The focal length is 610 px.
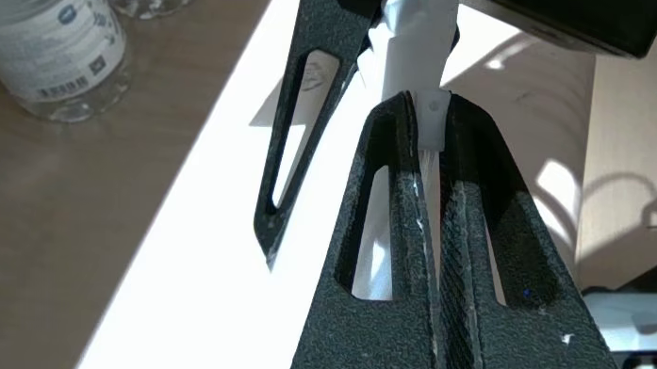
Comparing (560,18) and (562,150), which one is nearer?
(560,18)

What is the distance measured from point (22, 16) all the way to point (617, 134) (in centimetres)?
115.5

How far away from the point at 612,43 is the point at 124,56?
0.895ft

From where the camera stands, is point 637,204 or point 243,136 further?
point 637,204

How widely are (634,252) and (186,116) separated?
96.1 cm

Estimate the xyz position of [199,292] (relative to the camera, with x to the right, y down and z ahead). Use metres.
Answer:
(-0.058, 0.049, 0.293)

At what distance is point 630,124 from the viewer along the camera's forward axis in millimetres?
1198

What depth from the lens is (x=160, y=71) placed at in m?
0.36

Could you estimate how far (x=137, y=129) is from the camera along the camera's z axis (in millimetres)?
343

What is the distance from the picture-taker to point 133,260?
0.30m

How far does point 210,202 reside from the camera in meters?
0.32

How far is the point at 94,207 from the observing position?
321 mm

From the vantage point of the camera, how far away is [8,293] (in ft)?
0.99

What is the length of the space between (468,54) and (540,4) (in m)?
0.20

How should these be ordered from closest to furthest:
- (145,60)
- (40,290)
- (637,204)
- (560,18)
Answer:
(560,18) → (40,290) → (145,60) → (637,204)

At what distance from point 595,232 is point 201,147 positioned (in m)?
0.94

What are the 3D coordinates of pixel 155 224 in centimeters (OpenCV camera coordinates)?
(-8.5, 1.9, 31.3)

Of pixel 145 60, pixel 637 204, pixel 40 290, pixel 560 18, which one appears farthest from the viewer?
pixel 637 204

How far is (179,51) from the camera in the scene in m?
0.37

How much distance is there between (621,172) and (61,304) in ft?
3.58

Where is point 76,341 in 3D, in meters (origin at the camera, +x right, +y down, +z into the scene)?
(-0.110, 0.069, 0.286)

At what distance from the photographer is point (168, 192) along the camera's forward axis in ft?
1.05
